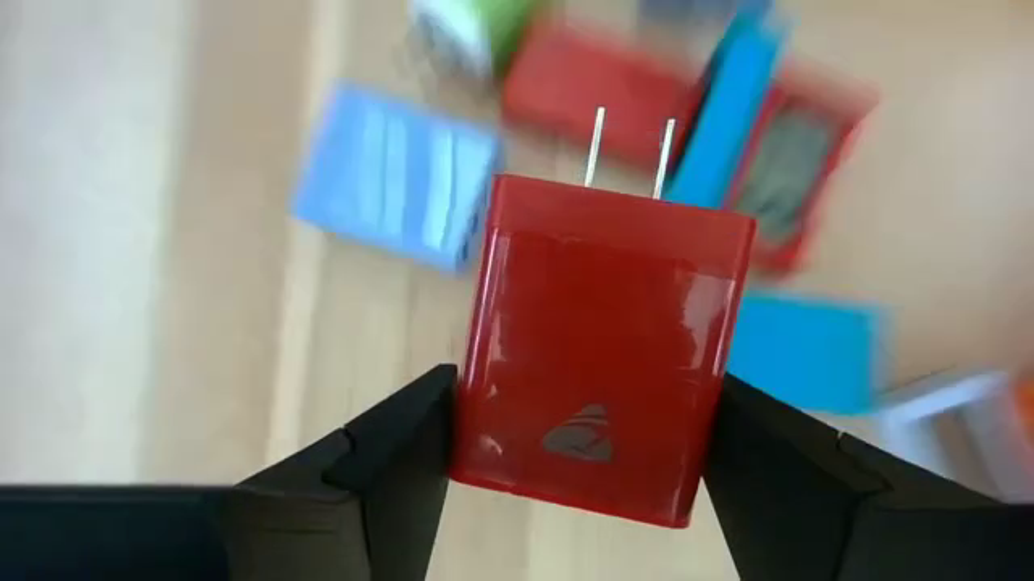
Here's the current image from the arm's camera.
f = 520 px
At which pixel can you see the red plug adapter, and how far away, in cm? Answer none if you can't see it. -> <598, 346>, 9.0 cm
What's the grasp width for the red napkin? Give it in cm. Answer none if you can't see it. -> none
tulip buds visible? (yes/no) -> No
